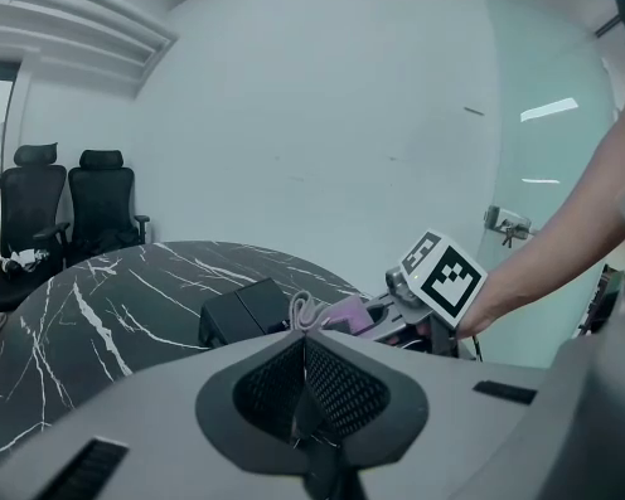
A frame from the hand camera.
Query: Taking the phone @ column 349, row 316 as the closer one, how much farther is the point at column 309, row 185 in millimeters? No need to be exact. Digits only.
Result: 523
Query: The point at column 379, row 190 — depth in millimeters? No need to be exact. Digits only.
Result: 679
Query: Give the depth of the point at column 376, row 267 relative to the camera. Answer in millimeters. No need to be exact. Digits only.
Result: 751
